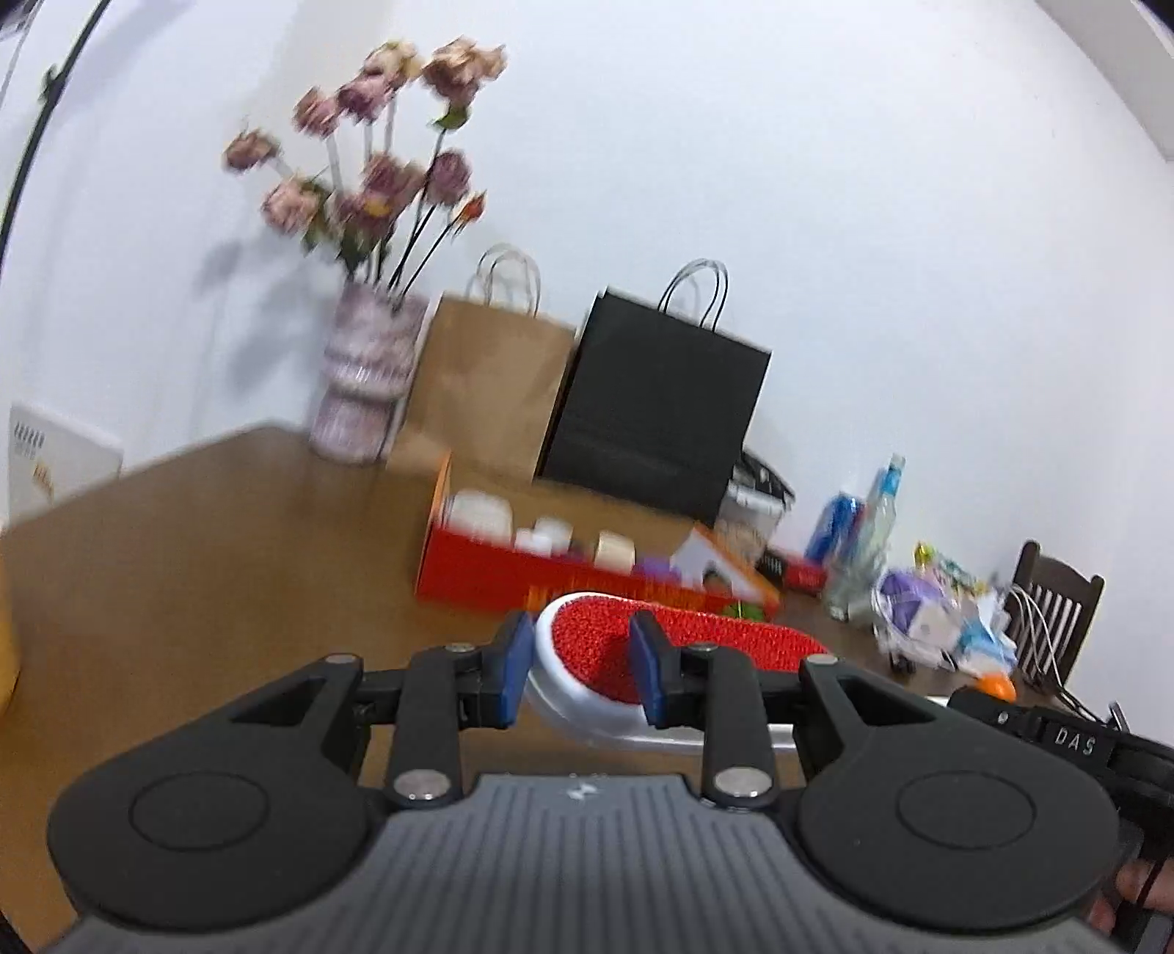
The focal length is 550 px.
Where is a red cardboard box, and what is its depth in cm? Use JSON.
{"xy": [462, 571], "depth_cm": 41.4}
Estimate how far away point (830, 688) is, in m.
0.085
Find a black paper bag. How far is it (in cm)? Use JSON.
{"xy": [654, 412], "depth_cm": 72.2}
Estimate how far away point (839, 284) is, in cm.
80.1
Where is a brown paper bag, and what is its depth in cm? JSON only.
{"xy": [491, 369], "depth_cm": 73.6}
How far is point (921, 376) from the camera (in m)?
0.851
